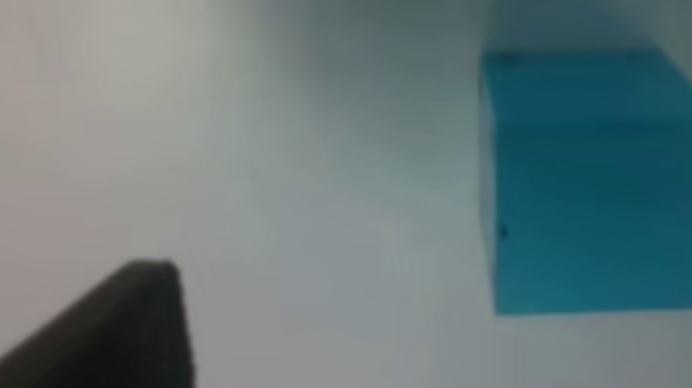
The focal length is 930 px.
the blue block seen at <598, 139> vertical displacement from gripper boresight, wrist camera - 4 millimeters up.
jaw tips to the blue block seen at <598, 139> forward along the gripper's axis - 37 millimeters.
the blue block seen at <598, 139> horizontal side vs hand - Right.
